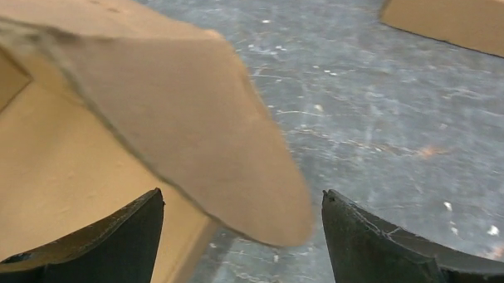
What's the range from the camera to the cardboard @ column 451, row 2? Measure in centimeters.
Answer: 32.9 cm
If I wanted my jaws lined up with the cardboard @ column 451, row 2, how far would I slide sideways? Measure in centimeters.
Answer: right: 21.4 cm
